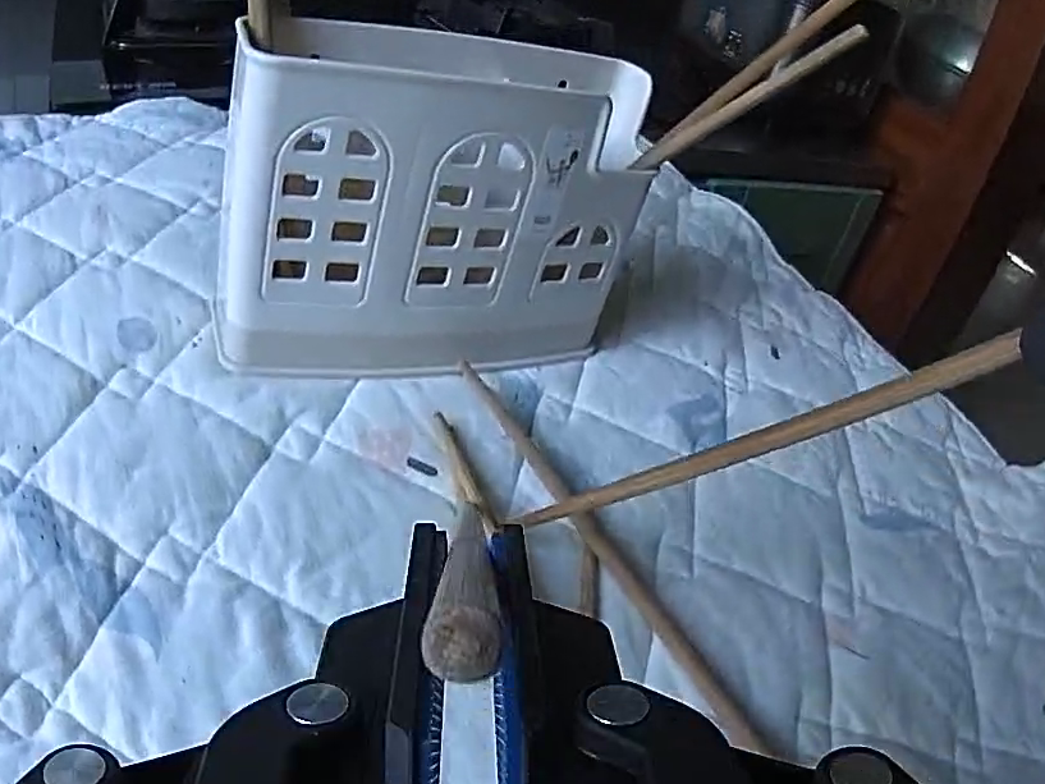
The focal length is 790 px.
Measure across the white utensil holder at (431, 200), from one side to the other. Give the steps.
True span ~ 15.7 cm
Edge pixels: (424, 372), (450, 33)
Apparent span = sqrt((450 - 424)**2 + (372 - 33)**2) = 340 px
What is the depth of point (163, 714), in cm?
20.6
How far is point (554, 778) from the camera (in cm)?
7.3
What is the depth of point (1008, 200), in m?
1.03
